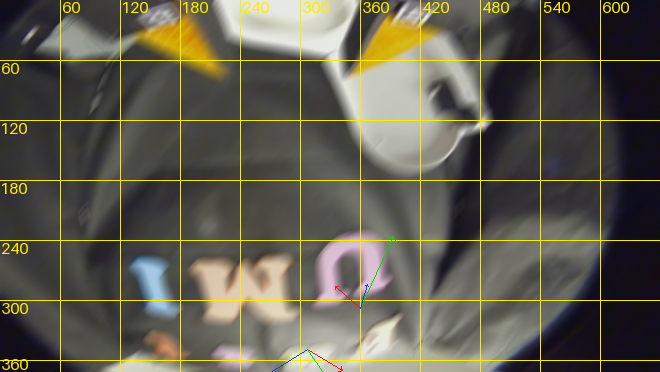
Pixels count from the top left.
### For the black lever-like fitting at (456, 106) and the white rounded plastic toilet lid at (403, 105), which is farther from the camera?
white rounded plastic toilet lid

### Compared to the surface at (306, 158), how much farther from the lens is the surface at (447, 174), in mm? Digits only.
125

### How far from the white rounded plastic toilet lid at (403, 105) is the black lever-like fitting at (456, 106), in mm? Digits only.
144

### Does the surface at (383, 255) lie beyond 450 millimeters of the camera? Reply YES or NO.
YES.

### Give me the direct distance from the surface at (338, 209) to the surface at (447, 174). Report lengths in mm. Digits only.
498

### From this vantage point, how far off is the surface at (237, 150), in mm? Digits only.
682

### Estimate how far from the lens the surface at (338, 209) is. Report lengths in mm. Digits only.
787

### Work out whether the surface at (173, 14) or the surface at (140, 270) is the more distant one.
surface at (140, 270)

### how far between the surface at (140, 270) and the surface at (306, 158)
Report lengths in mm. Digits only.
788

